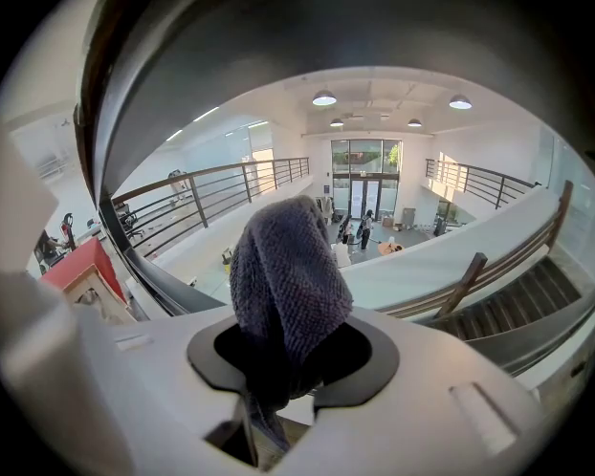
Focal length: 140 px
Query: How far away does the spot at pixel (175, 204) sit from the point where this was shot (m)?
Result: ~1.51 m
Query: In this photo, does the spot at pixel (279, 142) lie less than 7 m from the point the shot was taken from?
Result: yes
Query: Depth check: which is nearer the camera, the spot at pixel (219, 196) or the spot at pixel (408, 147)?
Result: the spot at pixel (219, 196)
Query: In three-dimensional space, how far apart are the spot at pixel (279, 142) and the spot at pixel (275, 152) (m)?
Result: ~0.47 m
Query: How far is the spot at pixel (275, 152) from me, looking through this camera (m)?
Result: ~4.03 m
